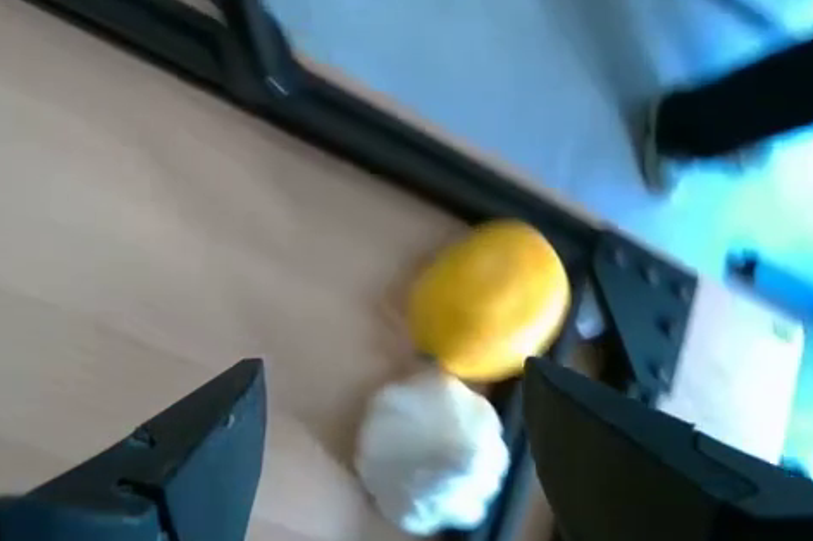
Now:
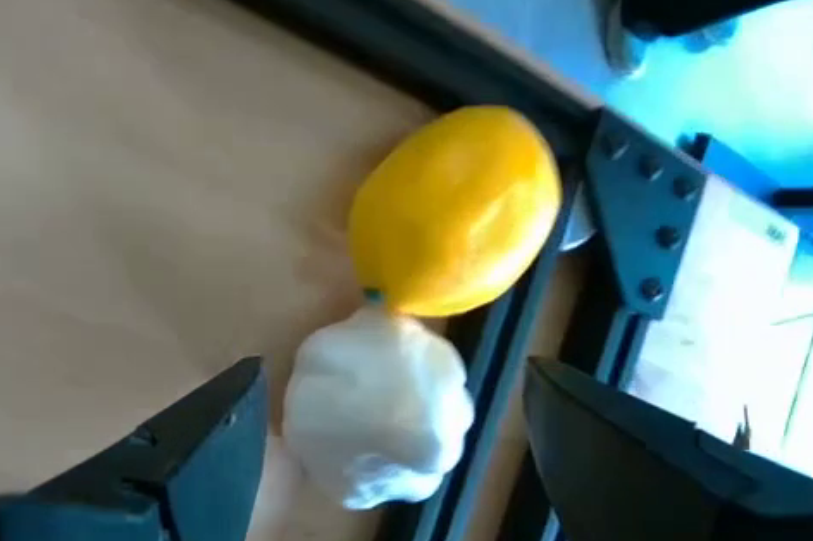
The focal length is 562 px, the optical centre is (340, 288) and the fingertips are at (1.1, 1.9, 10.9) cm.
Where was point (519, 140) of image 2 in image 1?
[532, 249]
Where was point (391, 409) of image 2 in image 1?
[439, 443]
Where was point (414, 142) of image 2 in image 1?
[452, 250]
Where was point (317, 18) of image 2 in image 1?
[387, 164]
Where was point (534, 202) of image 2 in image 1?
[546, 292]
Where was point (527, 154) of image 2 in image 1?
[539, 259]
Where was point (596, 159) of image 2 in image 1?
[601, 266]
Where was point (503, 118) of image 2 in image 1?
[520, 233]
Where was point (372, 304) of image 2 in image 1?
[425, 366]
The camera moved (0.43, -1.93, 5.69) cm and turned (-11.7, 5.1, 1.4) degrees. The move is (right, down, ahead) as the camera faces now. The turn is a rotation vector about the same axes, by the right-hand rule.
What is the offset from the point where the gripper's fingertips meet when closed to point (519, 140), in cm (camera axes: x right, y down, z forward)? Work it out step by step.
In image 1: (532, 249)
Lens distortion: small
Without the rotation = (532, 249) rotated by (11.7, -5.1, -1.4) degrees = (481, 129)
Shift in x = 481 − 519 = -38 px
Pixels from centre = 481 − 340 = 141 px
Depth = (focal length × move right − pixels from centre × move ahead) ÷ shift = (562 × 0.43 − 141 × 5.69) ÷ (-38) = (241.66 − 802.29) ÷ (-38) = -560.63 ÷ (-38) = 14.8 cm
Right of the camera = (x − centre x) × depth ÷ focal length = (519 − 340) × 14.8 ÷ 562 = 4.7 cm
Down from the camera = (y − centre y) × depth ÷ focal length = (140 − 288) × 14.8 ÷ 562 = -3.9 cm
From the fingertips = (right, down, depth) − fingertips = (4.7, -3.9, 14.8) − (1.1, 1.9, 10.9) = (3.6, -5.8, 3.9) cm
Is that point where the fingertips would close? no
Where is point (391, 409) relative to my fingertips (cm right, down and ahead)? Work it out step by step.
In image 1: (439, 443)
Lens distortion: small
Without the rotation = (439, 443) rotated by (11.7, -5.1, -1.4) degrees = (388, 322)
Shift in y = 322 − 409 = -87 px
Pixels from centre = 322 − 288 = 34 px
Depth = (focal length × move down − pixels from centre × move ahead) ÷ shift = (562 × (-1.93) − 34 × 5.69) ÷ (-87) = (-1084.66 − 193.46) ÷ (-87) = -1278.12 ÷ (-87) = 14.7 cm
Right of the camera = (x − centre x) × depth ÷ focal length = (391 − 340) × 14.7 ÷ 562 = 1.3 cm
Down from the camera = (y − centre y) × depth ÷ focal length = (409 − 288) × 14.7 ÷ 562 = 3.2 cm
From the fingertips = (right, down, depth) − fingertips = (1.3, 3.2, 14.7) − (1.1, 1.9, 10.9) = (0.2, 1.3, 3.8) cm
Is that point where the fingertips would close? no
